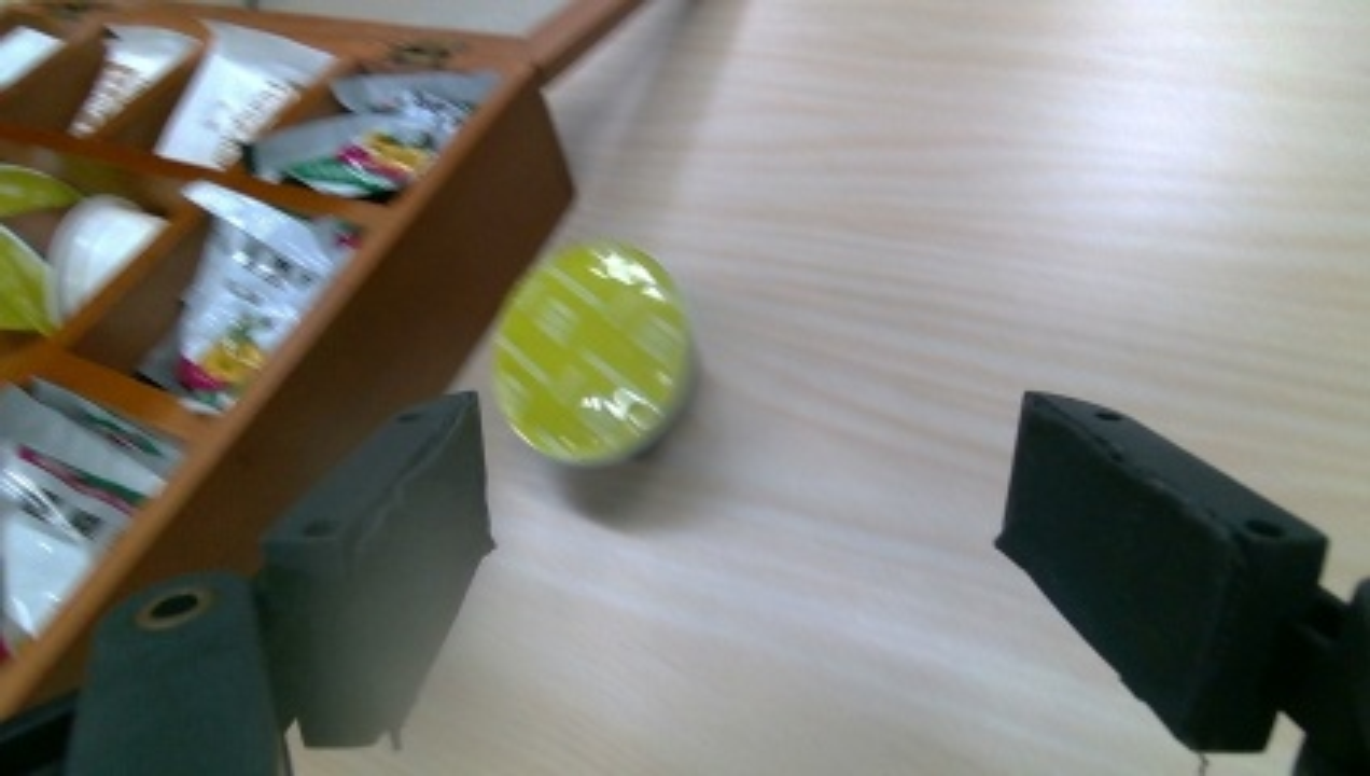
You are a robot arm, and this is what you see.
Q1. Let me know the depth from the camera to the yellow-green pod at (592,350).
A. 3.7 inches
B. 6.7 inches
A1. B. 6.7 inches

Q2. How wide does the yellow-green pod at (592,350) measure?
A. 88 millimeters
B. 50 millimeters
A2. B. 50 millimeters

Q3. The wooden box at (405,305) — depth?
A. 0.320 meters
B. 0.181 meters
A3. B. 0.181 meters

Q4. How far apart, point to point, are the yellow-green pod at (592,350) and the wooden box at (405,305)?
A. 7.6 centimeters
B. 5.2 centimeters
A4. B. 5.2 centimeters

